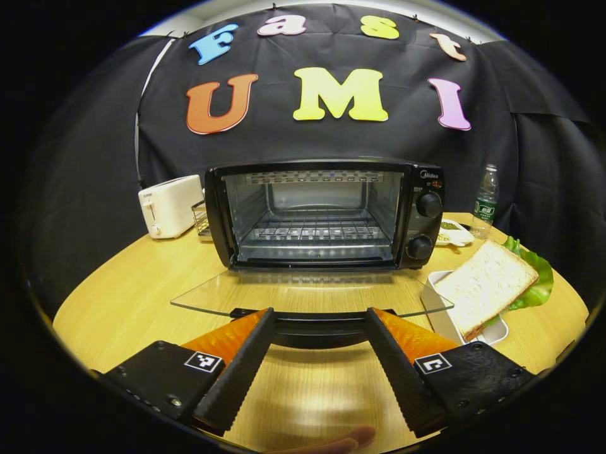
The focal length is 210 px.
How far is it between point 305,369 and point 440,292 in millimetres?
178

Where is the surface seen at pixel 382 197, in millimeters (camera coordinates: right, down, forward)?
(137, -59, 329)

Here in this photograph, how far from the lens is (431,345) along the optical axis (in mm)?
74

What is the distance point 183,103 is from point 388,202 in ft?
2.89

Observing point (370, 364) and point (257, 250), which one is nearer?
point (370, 364)

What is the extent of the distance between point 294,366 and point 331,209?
0.39 meters

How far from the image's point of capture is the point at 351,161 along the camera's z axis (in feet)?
0.74

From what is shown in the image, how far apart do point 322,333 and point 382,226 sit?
10.01 inches

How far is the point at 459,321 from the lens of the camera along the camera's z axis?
136mm

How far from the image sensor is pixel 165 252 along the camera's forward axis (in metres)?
0.40

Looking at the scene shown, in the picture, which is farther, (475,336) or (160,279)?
(160,279)

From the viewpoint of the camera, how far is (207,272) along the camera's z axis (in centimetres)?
33.0

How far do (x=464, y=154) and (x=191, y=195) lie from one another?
3.191 ft

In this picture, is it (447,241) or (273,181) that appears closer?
(273,181)

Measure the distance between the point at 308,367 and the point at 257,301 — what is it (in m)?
0.13

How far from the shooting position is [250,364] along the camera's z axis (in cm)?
8.3

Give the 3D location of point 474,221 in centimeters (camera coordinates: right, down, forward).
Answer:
(42.9, -2.1, 37.4)

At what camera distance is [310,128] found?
610mm

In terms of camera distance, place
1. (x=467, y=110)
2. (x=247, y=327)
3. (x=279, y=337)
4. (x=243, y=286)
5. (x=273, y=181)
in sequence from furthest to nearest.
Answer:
(x=467, y=110)
(x=243, y=286)
(x=273, y=181)
(x=279, y=337)
(x=247, y=327)

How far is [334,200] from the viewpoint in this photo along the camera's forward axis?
473 millimetres

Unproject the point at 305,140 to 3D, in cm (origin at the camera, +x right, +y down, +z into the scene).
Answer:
(0.3, -33.0, 62.5)

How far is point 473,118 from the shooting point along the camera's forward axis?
1.527 ft

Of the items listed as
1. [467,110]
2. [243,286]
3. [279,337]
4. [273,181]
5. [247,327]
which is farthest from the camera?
[467,110]
